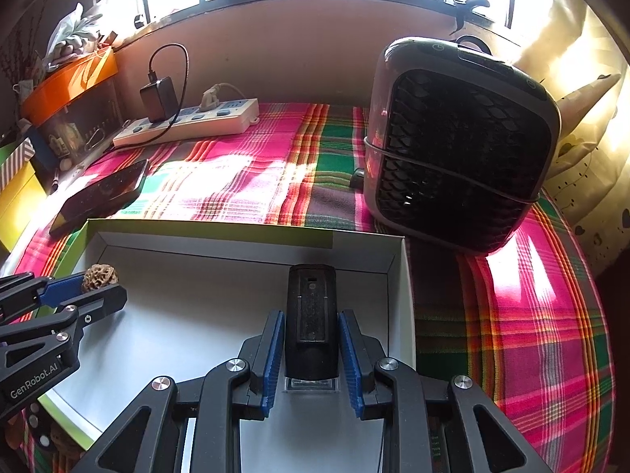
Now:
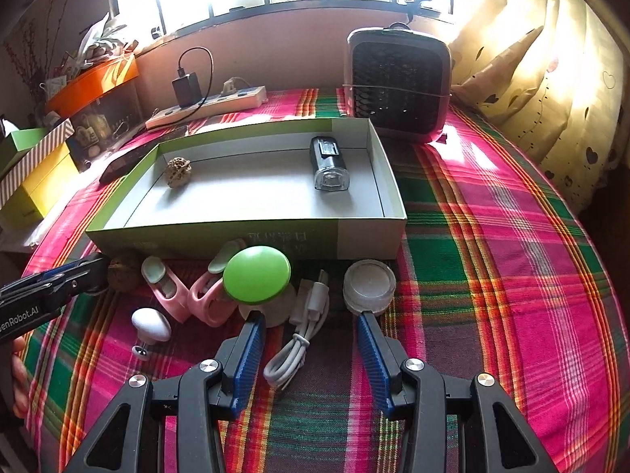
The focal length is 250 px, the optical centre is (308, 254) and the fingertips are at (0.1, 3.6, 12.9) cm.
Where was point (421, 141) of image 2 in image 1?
[472, 254]
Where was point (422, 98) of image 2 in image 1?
[495, 199]
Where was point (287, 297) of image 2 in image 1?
out of view
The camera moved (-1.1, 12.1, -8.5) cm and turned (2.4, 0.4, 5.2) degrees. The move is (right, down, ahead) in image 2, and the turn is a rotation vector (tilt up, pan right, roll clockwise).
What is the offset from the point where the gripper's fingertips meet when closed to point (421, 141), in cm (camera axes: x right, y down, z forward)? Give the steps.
In image 1: (472, 254)
Lens distortion: too large to triangulate
Depth by eye ≈ 23.7 cm
Right of the camera ≈ 12.6 cm
Down from the camera ≈ -12.6 cm
Offset = (right, down, depth) - fingertips = (12.6, -12.6, 23.7) - (0.1, 3.6, 12.9) = (12.5, -16.2, 10.8) cm
Would the fingertips close on that exact spot? no
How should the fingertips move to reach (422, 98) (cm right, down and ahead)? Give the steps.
In image 1: (495, 199)
Lens distortion: too large to triangulate
Depth by eye ≈ 19.7 cm
Right of the camera ≈ 11.5 cm
Down from the camera ≈ -15.8 cm
Offset = (right, down, depth) - fingertips = (11.5, -15.8, 19.7) - (0.1, 3.6, 12.9) = (11.4, -19.4, 6.8) cm
Would the fingertips close on that exact spot? no
